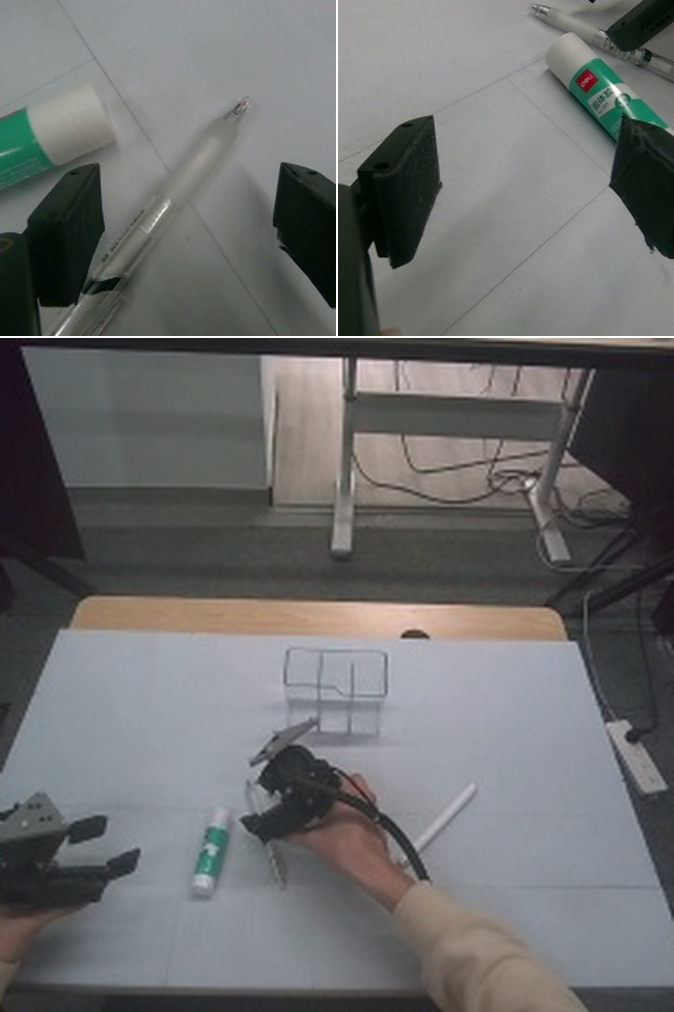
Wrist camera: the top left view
Tell me how far it is between pixel (217,213) and pixel (132,149). [cm]
Answer: About 4.3 centimetres.
Is it pixel (10,153) or pixel (265,146) that's farther from the camera?
Answer: Pixel (265,146).
What is the distance between the camera and pixel (298,24) in cm?
Answer: About 14.4 centimetres.
